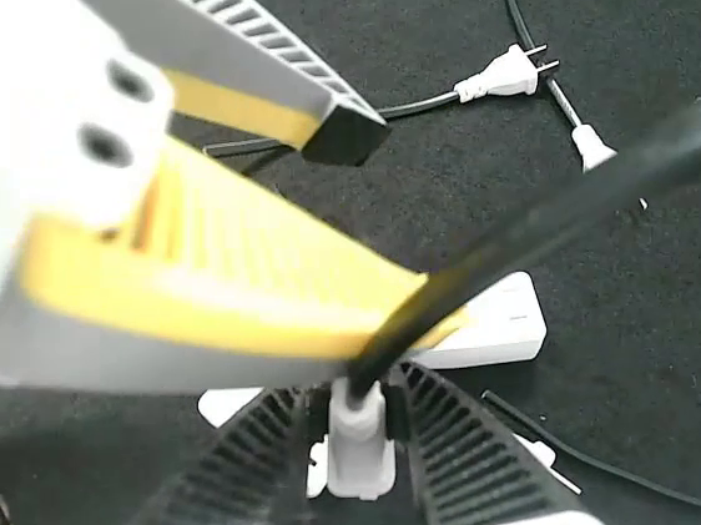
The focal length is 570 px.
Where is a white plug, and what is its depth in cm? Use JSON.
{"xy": [512, 75], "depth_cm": 27.8}
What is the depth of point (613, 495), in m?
0.199
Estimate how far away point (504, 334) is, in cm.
20.1
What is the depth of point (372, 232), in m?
0.243
